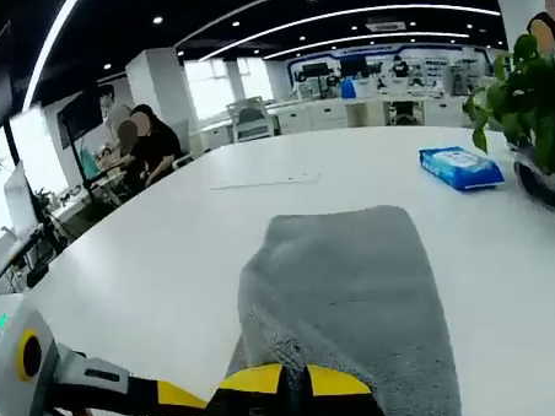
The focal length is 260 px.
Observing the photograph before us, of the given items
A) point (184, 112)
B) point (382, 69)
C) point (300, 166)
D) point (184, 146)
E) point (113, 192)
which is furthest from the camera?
point (382, 69)

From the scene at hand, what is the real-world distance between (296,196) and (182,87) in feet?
13.654

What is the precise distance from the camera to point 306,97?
518.4 cm

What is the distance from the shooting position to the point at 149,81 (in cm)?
323.2

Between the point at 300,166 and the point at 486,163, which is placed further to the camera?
the point at 300,166

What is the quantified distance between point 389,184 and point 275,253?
0.268m

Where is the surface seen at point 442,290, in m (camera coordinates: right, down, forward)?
(0.158, 0.074, 0.202)

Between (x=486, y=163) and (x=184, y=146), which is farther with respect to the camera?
(x=184, y=146)

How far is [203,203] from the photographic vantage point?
1.925 feet

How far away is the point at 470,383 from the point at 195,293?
29.8cm

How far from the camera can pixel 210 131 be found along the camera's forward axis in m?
3.191

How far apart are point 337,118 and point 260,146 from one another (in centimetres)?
171.5

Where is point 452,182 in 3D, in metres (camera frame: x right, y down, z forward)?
(0.297, -0.054, 0.371)

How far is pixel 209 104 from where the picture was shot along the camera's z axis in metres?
5.220

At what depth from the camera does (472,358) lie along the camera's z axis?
12.9cm

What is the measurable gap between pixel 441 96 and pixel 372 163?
7.498ft

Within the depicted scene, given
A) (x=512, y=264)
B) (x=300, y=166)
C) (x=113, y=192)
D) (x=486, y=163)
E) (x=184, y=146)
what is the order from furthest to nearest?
(x=184, y=146)
(x=113, y=192)
(x=300, y=166)
(x=486, y=163)
(x=512, y=264)

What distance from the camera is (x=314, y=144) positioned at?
85.9cm

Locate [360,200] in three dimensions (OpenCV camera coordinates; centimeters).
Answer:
(13.4, -1.4, 40.7)

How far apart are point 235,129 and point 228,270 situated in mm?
2743

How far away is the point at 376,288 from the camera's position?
211mm

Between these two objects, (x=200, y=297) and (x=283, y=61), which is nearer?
(x=200, y=297)

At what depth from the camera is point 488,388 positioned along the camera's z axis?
10.2 centimetres
